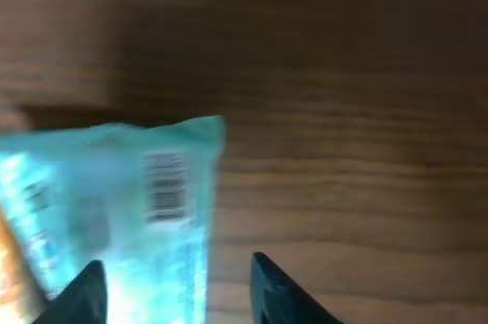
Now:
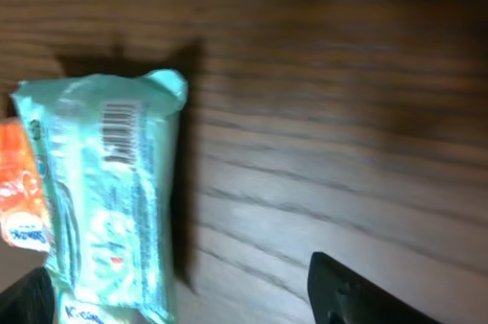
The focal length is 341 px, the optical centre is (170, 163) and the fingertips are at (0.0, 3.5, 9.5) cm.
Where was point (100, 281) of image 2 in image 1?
out of view
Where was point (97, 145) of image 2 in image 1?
[139, 205]
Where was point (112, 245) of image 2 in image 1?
out of view
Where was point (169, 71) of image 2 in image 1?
[206, 117]
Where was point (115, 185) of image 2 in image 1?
[162, 250]
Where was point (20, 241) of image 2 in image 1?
out of view
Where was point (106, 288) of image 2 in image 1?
out of view
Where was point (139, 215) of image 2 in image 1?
[186, 280]
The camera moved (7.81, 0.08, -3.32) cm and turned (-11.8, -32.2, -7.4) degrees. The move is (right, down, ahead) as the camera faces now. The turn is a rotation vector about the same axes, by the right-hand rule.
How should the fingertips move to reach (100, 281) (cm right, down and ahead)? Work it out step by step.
In image 1: out of view, so can't triangulate
Estimated depth: about 15.5 cm
Right of the camera = (x - centre x) * depth / focal length = (100 - 170) * 15.5 / 341 = -3.2 cm
Down from the camera = (y - centre y) * depth / focal length = (281 - 163) * 15.5 / 341 = 5.4 cm
Offset = (right, down, depth) - fingertips = (-3.2, 5.4, 15.5) - (0.0, 3.5, 9.5) = (-3.2, 1.9, 6.0) cm
Between the fingers? no
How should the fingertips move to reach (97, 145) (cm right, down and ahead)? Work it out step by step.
In image 1: (139, 205)
Lens distortion: small
With the camera's turn undone = (139, 205) rotated by (11.8, 32.2, 7.4) degrees = (343, 142)
Shift in x = 343 - 97 = 246 px
Pixels from centre = 343 - 170 = 173 px
Depth = (focal length * move right - pixels from centre * move ahead) / shift = (341 * 7.81 - 173 * (-3.32)) / 246 = (2663.21 - (-574.36)) / 246 = 3237.57 / 246 = 13.2 cm
Right of the camera = (x - centre x) * depth / focal length = (97 - 170) * 13.2 / 341 = -2.8 cm
Down from the camera = (y - centre y) * depth / focal length = (145 - 163) * 13.2 / 341 = -0.7 cm
Offset = (right, down, depth) - fingertips = (-2.8, -0.7, 13.2) - (0.0, 3.5, 9.5) = (-2.8, -4.2, 3.7) cm
Between the fingers? no
